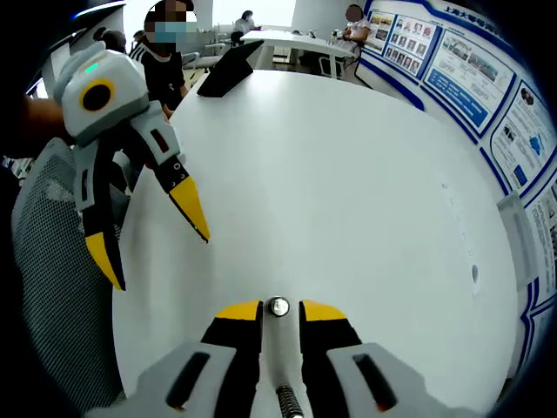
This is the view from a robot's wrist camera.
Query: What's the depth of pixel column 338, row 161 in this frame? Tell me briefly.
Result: Estimated at 265 mm.
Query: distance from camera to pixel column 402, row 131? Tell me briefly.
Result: 373 mm, roughly.
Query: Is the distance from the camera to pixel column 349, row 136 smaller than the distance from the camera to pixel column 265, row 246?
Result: no
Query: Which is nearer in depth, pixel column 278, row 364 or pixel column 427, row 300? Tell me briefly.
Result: Pixel column 278, row 364, it seems.
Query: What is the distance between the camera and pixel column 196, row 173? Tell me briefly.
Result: 223 mm.
